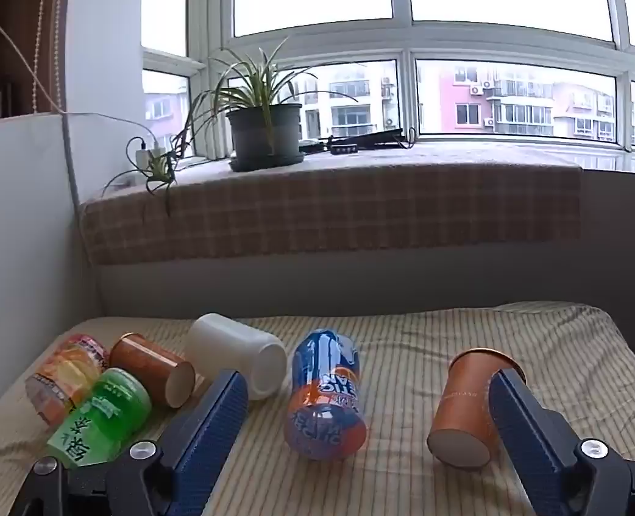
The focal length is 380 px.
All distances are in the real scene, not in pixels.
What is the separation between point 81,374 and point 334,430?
0.265 metres

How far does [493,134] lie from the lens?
1.174 m

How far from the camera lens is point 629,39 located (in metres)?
0.880

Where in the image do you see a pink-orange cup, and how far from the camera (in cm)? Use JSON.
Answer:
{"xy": [65, 373], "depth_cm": 30.4}

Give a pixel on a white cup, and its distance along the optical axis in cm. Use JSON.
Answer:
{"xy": [239, 356], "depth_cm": 33.6}

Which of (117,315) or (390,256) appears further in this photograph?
(117,315)

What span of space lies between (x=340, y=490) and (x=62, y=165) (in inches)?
28.55

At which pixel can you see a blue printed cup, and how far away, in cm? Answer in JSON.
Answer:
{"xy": [326, 404], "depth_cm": 25.7}

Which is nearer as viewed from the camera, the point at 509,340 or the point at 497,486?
the point at 497,486

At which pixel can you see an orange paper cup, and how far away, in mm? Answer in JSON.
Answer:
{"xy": [464, 407], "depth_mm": 239}

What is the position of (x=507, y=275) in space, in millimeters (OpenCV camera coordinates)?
(303, 26, 545)

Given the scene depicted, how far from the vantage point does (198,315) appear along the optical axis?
2.158 ft

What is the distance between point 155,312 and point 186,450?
2.188ft

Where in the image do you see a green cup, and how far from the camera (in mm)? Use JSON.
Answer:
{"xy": [102, 417], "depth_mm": 275}

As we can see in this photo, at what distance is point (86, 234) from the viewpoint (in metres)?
0.651

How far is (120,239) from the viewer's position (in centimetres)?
64.2

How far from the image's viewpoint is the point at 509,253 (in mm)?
534

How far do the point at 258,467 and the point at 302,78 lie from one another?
1.245m

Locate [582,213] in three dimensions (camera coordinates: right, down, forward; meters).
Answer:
(0.423, -0.077, 0.492)

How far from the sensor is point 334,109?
49.36 inches

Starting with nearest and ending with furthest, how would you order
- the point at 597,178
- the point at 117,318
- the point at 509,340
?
the point at 509,340, the point at 597,178, the point at 117,318

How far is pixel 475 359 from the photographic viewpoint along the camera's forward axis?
0.903 ft
